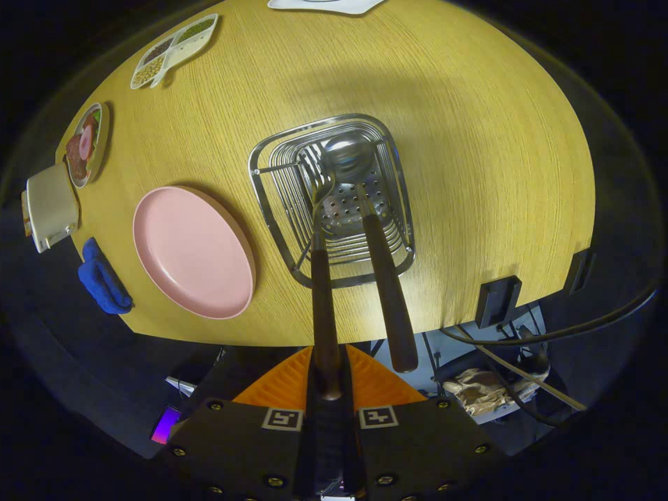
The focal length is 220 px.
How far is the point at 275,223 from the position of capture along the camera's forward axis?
22.5 cm

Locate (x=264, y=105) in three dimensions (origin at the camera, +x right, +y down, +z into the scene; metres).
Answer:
(-0.066, -0.162, 0.164)

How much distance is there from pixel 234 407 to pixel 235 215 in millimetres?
215

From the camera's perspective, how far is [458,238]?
0.663 feet

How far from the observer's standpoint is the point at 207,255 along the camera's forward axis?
0.836 ft

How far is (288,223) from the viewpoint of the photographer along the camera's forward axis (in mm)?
223

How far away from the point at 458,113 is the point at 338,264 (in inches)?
8.55

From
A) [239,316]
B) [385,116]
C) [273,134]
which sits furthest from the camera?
[239,316]

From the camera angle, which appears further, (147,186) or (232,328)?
(232,328)

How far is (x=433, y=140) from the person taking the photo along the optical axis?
16.4 cm

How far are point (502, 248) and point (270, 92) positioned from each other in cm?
30.4

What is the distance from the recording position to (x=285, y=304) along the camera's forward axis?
0.274 m

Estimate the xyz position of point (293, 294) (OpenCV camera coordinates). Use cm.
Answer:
(-4.8, 6.1, 26.5)

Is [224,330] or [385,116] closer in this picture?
[385,116]

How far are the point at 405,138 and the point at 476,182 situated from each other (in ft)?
0.275

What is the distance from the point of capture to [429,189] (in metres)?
0.187

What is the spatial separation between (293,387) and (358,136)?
0.207 meters

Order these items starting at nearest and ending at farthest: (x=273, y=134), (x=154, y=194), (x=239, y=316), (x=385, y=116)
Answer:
(x=385, y=116) < (x=273, y=134) < (x=154, y=194) < (x=239, y=316)

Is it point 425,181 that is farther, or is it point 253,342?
point 253,342

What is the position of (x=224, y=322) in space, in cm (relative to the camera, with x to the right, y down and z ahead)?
(-17.8, 13.4, 31.5)

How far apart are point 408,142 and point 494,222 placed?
0.126 m

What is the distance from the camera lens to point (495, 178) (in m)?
0.167

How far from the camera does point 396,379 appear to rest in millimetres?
90
